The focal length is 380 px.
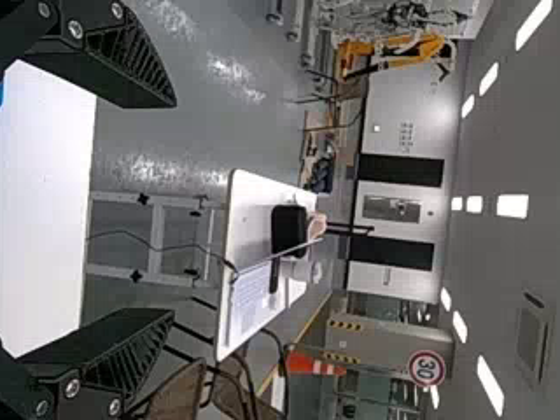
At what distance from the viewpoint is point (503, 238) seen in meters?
5.02

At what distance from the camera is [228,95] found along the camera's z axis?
267.3 cm

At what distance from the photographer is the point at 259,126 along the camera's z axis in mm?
3276

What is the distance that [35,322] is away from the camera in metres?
0.49

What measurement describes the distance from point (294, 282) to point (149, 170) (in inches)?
36.63

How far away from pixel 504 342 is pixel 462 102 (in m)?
6.68

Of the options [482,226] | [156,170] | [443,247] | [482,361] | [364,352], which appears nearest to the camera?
[156,170]

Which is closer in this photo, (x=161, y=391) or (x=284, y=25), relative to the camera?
(x=161, y=391)

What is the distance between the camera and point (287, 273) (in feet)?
5.42

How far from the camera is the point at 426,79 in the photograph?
30.729 ft

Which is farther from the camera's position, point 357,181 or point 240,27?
point 357,181

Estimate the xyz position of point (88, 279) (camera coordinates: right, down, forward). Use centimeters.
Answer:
(-78.9, 28.7, 163.6)

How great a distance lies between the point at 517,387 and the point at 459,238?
4.57 meters

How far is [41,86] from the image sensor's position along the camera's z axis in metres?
0.46

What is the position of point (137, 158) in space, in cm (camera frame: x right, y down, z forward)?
(-67.5, -24.8, 186.7)

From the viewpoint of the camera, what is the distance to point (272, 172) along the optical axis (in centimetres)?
374.6

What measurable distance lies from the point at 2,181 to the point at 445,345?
8.19 meters

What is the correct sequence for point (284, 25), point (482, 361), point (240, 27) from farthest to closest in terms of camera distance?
point (482, 361) → point (284, 25) → point (240, 27)

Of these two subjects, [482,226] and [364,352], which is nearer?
[482,226]

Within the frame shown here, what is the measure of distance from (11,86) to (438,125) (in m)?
10.14

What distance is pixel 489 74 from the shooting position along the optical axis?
6.85 m

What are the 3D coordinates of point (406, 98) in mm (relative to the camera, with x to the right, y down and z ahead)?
(3299, -2892, 9550)

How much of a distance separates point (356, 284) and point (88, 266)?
9262mm
